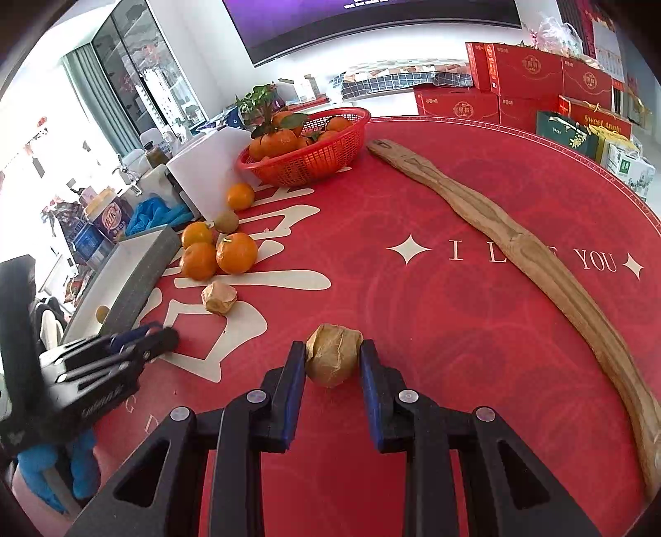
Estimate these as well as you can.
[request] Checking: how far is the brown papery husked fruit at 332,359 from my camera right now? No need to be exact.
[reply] 105 millimeters.
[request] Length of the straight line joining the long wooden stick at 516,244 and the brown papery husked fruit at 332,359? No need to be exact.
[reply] 132 millimeters.
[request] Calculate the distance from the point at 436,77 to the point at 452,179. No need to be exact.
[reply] 1367 millimeters.
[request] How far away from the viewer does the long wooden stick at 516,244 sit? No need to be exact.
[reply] 130 millimeters.
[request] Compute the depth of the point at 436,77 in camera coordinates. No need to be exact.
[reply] 976 millimeters.
